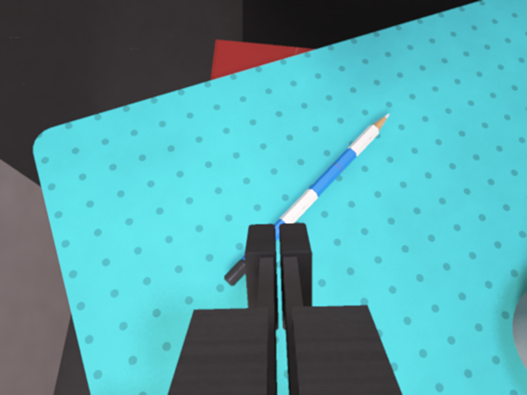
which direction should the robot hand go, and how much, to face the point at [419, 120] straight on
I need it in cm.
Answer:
8.9 centimetres to the right, 2.0 centimetres up
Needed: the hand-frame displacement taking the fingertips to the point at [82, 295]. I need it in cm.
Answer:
9.7 centimetres to the left, 5.6 centimetres down, 6.2 centimetres forward
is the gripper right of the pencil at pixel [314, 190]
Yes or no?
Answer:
No
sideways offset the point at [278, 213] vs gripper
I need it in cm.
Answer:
0.2 centimetres to the right
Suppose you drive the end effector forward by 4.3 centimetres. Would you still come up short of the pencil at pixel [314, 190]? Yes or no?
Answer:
Yes
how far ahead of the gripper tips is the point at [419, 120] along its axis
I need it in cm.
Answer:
13.9 centimetres
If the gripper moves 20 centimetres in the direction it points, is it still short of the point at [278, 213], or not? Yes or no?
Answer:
No
